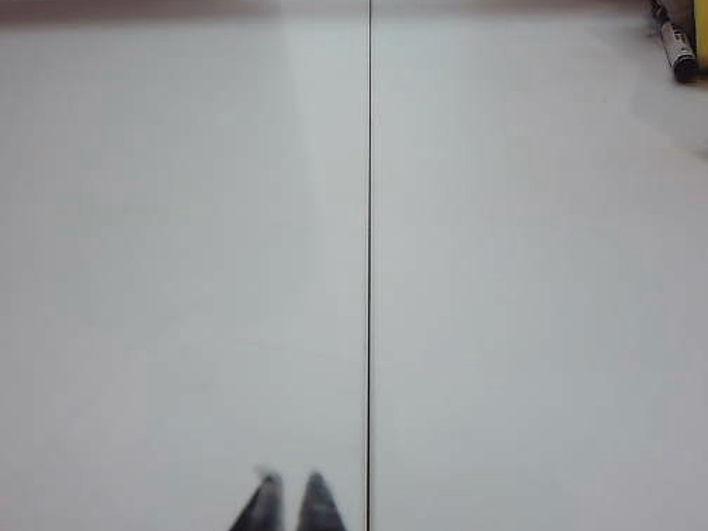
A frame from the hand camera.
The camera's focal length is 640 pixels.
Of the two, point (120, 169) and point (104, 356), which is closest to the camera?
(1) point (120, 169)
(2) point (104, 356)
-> 2
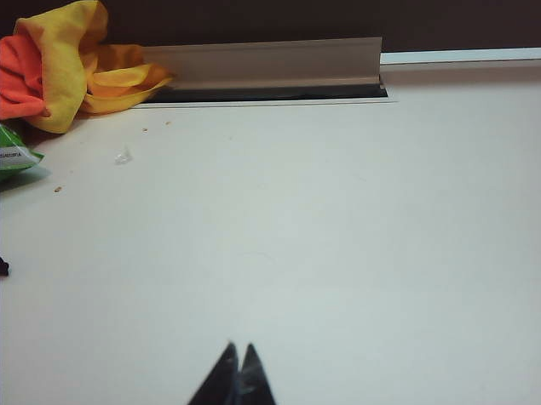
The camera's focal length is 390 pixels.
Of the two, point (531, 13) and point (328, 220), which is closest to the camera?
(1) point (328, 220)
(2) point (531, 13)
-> 1
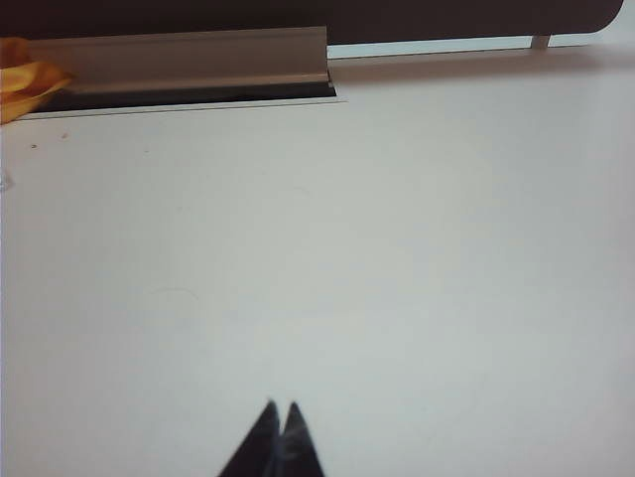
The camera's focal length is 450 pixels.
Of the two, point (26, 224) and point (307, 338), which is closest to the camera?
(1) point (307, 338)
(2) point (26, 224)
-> 1
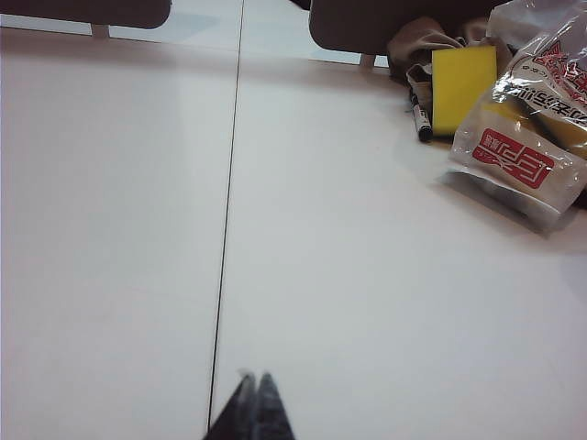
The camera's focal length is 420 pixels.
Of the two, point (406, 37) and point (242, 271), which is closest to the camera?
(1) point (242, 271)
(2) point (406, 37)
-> 1
